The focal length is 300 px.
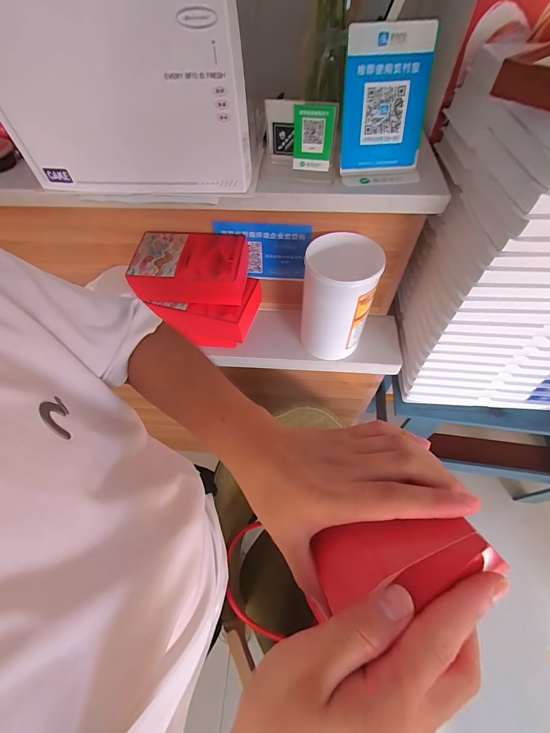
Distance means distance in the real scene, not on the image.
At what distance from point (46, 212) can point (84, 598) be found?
2.060 feet

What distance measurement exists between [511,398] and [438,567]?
0.636 metres

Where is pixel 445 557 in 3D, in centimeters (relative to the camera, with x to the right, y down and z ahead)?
(8.7, 9.7, 15.4)

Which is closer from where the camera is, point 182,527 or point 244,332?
point 182,527

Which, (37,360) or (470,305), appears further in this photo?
(470,305)

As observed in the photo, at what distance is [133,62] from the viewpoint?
0.335 meters

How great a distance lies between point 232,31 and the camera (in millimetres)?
311

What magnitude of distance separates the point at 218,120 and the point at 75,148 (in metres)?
0.209

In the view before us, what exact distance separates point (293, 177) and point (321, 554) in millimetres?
487

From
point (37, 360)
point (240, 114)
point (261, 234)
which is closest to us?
point (37, 360)

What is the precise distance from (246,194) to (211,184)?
50 millimetres

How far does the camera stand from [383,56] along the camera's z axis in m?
0.378

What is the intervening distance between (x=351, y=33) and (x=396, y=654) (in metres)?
0.577

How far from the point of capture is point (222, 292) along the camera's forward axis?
1.708ft

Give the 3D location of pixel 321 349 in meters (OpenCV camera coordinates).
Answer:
(0.095, -0.035, 0.627)

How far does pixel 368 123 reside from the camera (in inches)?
16.42

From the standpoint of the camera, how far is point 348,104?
0.416 metres

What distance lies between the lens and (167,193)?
445 millimetres

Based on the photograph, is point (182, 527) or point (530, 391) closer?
point (182, 527)

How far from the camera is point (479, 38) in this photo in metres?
0.452

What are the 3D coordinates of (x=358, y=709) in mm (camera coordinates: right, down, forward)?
(35, 144, 127)

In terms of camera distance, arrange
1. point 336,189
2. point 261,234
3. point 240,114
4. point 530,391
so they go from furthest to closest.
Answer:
point 530,391 → point 261,234 → point 336,189 → point 240,114

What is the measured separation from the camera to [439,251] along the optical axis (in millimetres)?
553
